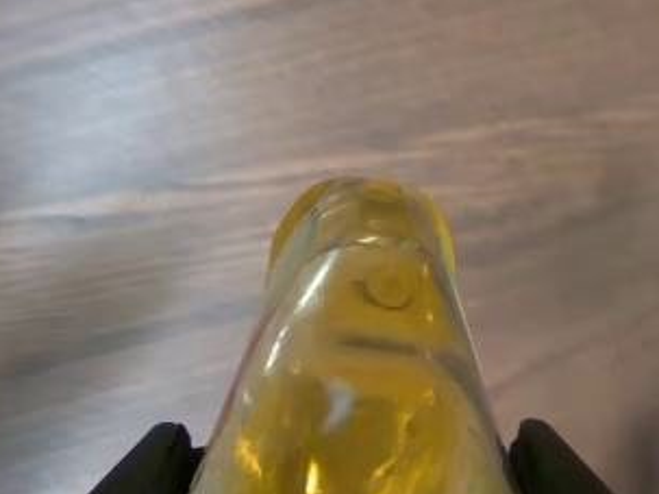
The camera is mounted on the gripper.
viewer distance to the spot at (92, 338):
37 cm
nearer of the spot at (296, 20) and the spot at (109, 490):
the spot at (109, 490)
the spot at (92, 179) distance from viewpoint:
37 cm
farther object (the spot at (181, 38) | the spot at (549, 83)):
the spot at (549, 83)
